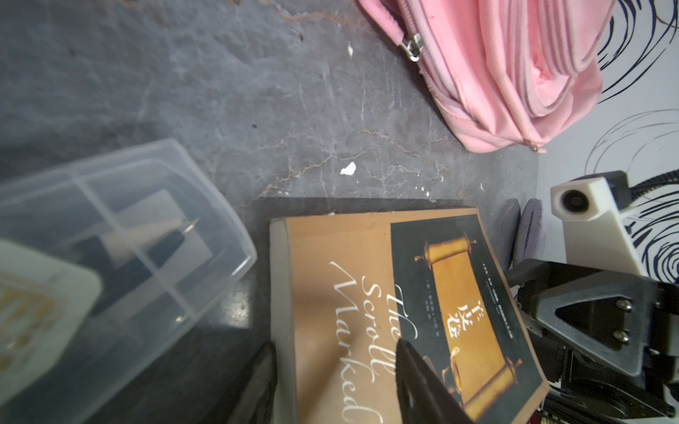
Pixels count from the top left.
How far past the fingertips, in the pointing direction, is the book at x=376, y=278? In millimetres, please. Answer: The book at x=376, y=278: 26 mm.
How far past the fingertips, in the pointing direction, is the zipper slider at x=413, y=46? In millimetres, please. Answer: The zipper slider at x=413, y=46: 90 mm.
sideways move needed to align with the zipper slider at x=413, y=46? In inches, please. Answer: It's 1.7 in right.
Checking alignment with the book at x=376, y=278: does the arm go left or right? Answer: Looks like right.
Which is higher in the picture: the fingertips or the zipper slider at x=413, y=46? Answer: In the picture, the zipper slider at x=413, y=46 appears higher than the fingertips.
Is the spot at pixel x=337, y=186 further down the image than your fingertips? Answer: No.
